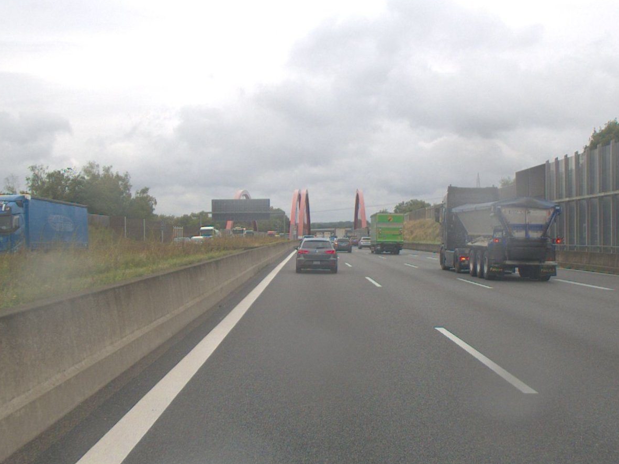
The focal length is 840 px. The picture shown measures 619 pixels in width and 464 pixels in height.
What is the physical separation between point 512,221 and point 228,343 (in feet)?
62.7

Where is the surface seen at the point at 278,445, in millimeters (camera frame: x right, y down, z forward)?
(-231, 1492, 6185)

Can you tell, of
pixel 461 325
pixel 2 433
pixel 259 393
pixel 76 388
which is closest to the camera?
pixel 2 433

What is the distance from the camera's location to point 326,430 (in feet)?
21.9

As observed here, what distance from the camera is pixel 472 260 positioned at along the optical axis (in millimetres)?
34506

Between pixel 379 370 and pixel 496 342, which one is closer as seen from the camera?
pixel 379 370

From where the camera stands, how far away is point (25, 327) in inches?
260

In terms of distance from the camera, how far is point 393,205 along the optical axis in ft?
258

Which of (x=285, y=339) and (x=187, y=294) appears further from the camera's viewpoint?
(x=187, y=294)

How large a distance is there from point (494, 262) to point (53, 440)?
85.2 feet

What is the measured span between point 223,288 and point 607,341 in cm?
1058

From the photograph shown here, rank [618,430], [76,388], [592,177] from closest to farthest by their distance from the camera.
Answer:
[618,430], [76,388], [592,177]

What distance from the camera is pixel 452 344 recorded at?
468 inches

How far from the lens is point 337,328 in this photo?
46.4 ft

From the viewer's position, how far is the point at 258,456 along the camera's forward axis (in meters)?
5.87

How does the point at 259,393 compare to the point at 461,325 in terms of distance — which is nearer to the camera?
the point at 259,393

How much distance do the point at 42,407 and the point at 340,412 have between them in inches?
97.0

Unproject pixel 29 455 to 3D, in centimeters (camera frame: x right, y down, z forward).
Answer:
(-195, 149, 595)

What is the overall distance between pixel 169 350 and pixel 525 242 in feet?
66.0

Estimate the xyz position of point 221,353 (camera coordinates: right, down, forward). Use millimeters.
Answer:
(-1137, 1494, 10933)

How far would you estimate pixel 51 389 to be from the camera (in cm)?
692

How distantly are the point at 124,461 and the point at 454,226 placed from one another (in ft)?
113

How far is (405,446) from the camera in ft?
20.2
